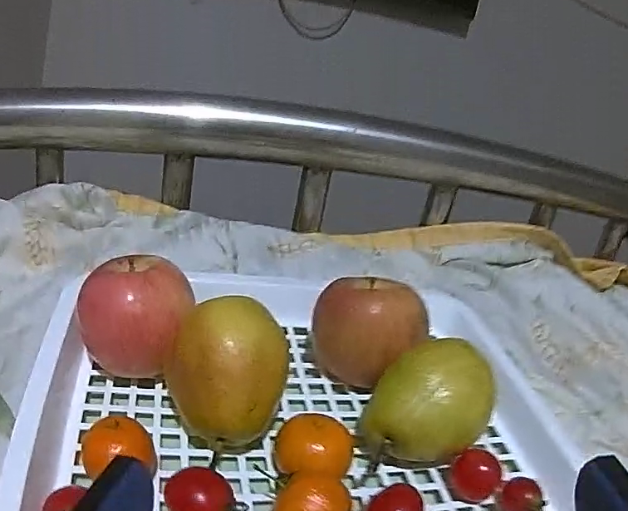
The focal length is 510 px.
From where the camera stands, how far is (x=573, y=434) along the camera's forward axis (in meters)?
0.32

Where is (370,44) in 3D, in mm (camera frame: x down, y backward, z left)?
(-648, -1465, -158)

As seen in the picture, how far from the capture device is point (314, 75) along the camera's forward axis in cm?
149.0

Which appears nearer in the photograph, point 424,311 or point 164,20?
point 424,311

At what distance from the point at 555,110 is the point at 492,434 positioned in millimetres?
1644

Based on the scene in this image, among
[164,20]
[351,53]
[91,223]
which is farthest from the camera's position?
[351,53]

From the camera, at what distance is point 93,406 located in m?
0.27

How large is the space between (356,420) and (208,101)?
0.32 m

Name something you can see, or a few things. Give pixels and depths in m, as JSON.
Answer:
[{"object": "tray", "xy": [39, 372], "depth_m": 0.253}]

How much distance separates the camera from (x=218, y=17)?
1366 millimetres

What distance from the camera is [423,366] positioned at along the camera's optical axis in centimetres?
26.7

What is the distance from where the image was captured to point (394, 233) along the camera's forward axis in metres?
0.57

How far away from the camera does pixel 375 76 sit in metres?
1.52

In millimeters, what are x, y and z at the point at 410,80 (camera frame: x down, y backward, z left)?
(-559, -1532, -294)

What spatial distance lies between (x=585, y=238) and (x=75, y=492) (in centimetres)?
182.0

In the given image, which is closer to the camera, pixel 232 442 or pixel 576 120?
pixel 232 442

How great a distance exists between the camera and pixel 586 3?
1.45 meters

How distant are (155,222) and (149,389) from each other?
0.20m
